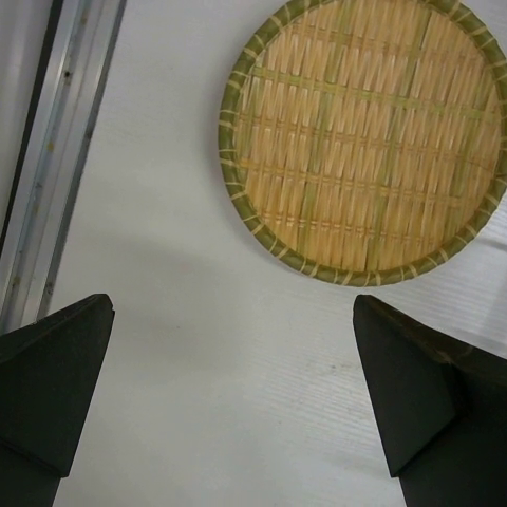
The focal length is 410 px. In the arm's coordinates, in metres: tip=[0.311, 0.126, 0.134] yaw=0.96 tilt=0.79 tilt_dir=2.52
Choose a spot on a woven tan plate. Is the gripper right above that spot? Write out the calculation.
Woven tan plate: at (370, 118)
Going straight down, the gripper lands at: (242, 264)
Offset right in the picture ≈ 0.079 m
Offset up in the picture ≈ 0.091 m
Picture right, in the arm's axes = (cos(yaw), sin(yaw)) = (cos(0.96), sin(0.96)) = (0.574, 0.819)
Picture up, in the arm's axes = (-sin(yaw), cos(yaw)) = (-0.819, 0.574)
Move = offset right × picture right + offset up × picture up = 0.079 × (0.574, 0.819) + 0.091 × (-0.819, 0.574) = (-0.029, 0.117) m
Goal = tip + move = (0.311, 0.126) + (-0.029, 0.117) = (0.282, 0.243) m
Length of the move = √((-0.029)² + 0.117²) = 0.121 m
Lined up (within 0.02 m)? 0.121 ≥ 0.02, so no
